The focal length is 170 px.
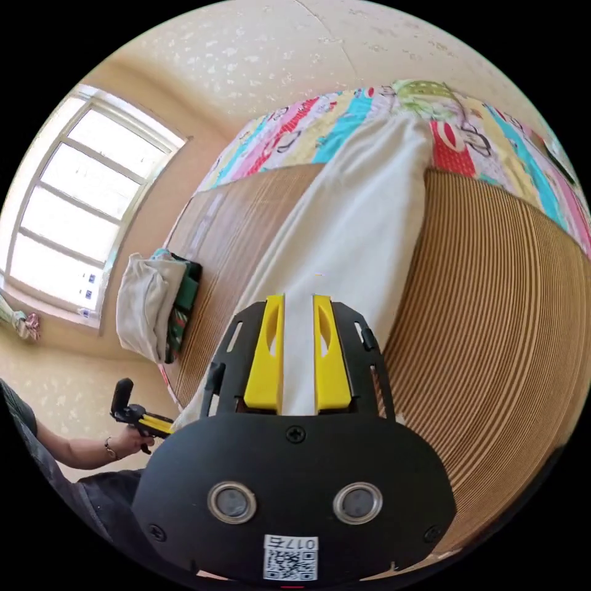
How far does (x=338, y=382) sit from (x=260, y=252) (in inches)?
13.26

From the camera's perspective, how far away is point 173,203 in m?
1.046

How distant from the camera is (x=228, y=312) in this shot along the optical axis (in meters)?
0.370

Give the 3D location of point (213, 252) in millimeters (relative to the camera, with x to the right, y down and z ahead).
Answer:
(-233, -149, 468)

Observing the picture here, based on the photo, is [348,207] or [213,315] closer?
[348,207]

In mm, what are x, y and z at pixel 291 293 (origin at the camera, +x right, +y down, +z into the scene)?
(-2, -16, 277)

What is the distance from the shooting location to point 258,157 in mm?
519

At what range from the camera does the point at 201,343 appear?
0.396m

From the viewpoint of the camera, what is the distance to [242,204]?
45.7cm

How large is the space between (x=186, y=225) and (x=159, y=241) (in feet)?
2.275

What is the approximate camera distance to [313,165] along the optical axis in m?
0.348

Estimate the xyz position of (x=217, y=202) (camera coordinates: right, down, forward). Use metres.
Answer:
(-0.292, -0.393, 0.570)

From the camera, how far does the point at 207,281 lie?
1.472 ft

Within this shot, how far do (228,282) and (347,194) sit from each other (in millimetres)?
315

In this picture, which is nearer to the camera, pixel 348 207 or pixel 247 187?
pixel 348 207

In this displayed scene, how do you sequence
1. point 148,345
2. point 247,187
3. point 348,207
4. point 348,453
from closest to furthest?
point 348,453
point 348,207
point 148,345
point 247,187

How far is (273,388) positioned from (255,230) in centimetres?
39.4

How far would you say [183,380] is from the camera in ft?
1.324

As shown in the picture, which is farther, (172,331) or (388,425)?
(172,331)

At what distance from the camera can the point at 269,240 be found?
13.87 inches

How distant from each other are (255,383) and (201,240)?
62.5 cm

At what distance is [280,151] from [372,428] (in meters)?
0.691

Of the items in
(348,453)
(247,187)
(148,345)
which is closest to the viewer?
(348,453)
